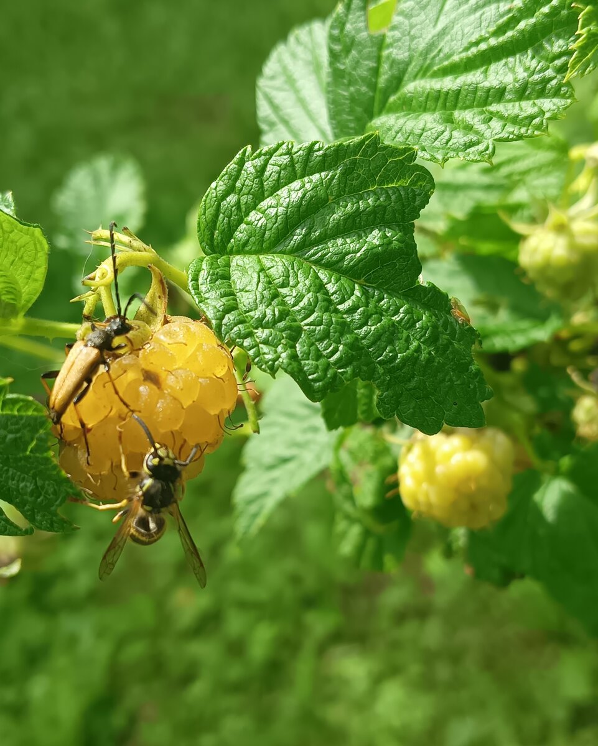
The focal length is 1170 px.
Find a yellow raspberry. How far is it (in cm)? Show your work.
Pixel: (160, 398)
Edges: (70, 474), (224, 346)
Apparent size = √((224 − 70)² + (474 − 346)²) = 200 px
Physical size ≈ 2.0 cm
Depth = focal length × physical size ÷ apparent size = 1170 × 2.0 ÷ 200 = 11.7 cm
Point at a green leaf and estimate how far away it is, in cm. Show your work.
Pixel: (335, 278)
Edges: (231, 164), (469, 426)
Apparent size = √((469 − 231)² + (426 − 164)²) = 354 px
Physical size ≈ 3.7 cm
Depth = focal length × physical size ÷ apparent size = 1170 × 3.7 ÷ 354 = 12.2 cm
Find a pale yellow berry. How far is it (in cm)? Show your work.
Pixel: (458, 477)
Edges: (399, 481), (512, 472)
Apparent size = √((512 − 399)² + (481 − 472)²) = 113 px
Physical size ≈ 1.5 cm
Depth = focal length × physical size ÷ apparent size = 1170 × 1.5 ÷ 113 = 15.5 cm
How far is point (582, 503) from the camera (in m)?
0.167
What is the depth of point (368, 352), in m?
0.121
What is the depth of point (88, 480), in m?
0.124
